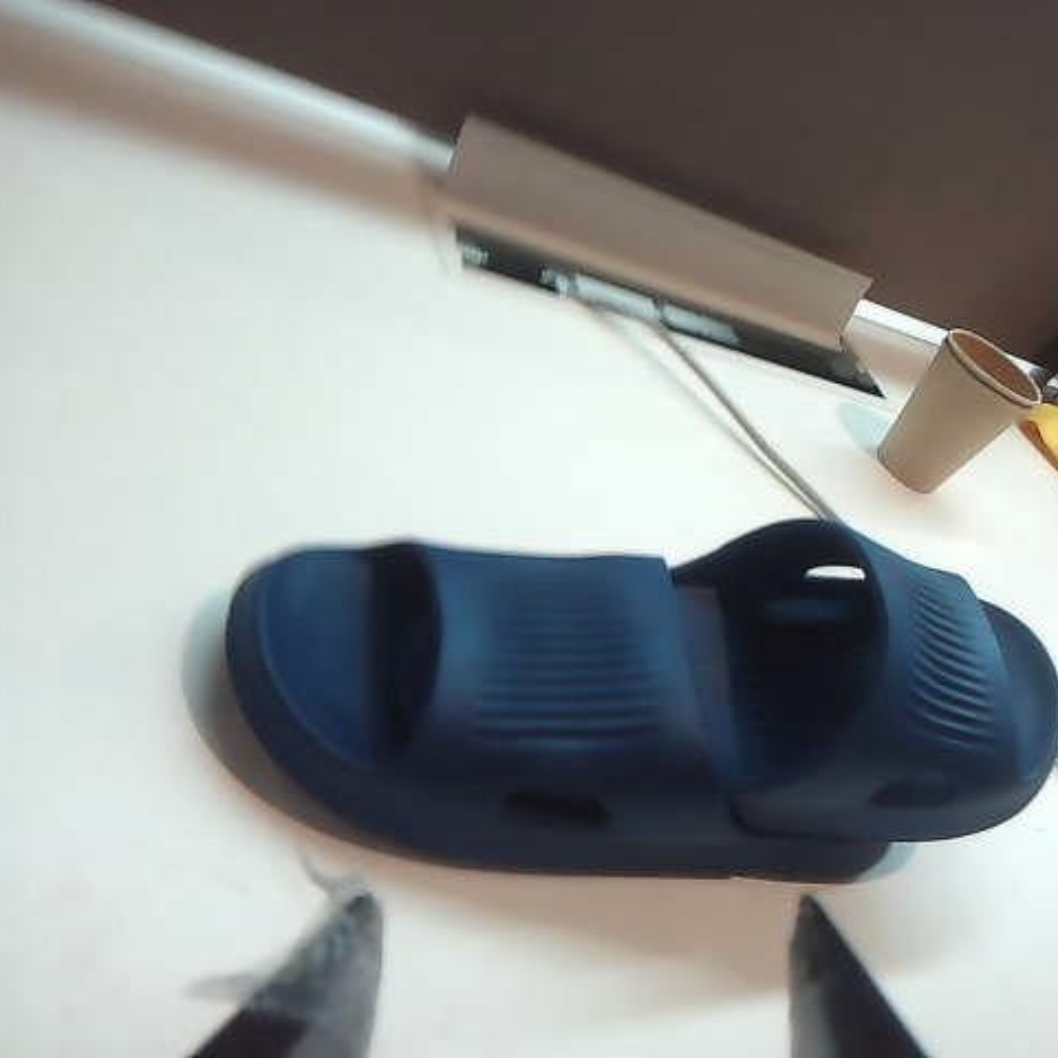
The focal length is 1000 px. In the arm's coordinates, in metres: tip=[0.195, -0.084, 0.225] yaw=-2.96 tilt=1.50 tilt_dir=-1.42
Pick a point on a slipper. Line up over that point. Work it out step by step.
Slipper: at (787, 704)
Going straight down, the gripper lands: below the picture
Gap right in the picture ≈ 0.133 m
Gap up in the picture ≈ 0.238 m
Picture right, in the arm's axes = (cos(yaw), sin(yaw)) = (cos(-2.96), sin(-2.96)) = (-0.984, -0.181)
Picture up, in the arm's axes = (-sin(yaw), cos(yaw)) = (0.181, -0.984)
Move = gap right × picture right + gap up × picture up = 0.133 × (-0.984, -0.181) + 0.238 × (0.181, -0.984) = (-0.088, -0.258) m
New position = tip + move = (0.195, -0.084) + (-0.088, -0.258) = (0.107, -0.342) m
Distance to move = √((-0.088)² + (-0.258)²) = 0.273 m
Already lined up (within 0.02 m)? 0.273 ≥ 0.02, so no
